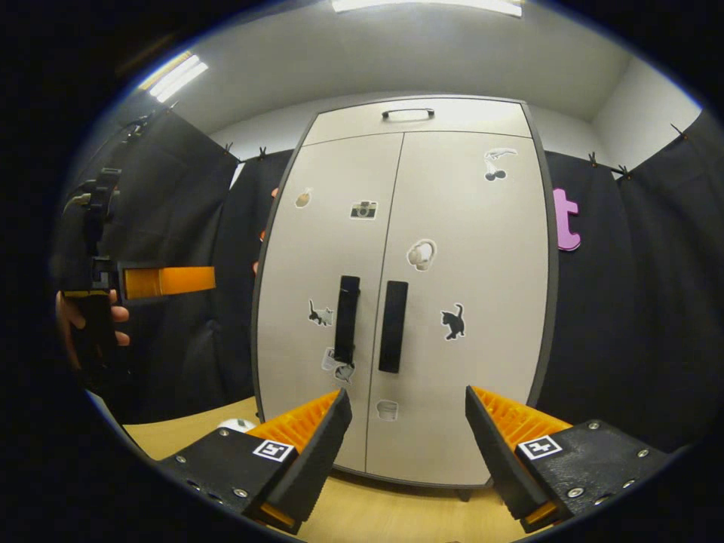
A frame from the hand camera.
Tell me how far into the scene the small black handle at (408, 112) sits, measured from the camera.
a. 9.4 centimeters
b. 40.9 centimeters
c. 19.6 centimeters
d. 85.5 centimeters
b
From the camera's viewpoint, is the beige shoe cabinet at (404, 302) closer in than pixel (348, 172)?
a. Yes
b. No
a
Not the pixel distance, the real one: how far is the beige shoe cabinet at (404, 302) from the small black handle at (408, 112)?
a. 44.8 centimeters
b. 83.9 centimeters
a
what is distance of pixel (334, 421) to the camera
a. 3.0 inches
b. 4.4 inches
b
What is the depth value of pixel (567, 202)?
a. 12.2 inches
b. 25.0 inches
b
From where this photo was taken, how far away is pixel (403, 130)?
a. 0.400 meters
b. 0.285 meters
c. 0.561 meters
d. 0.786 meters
a
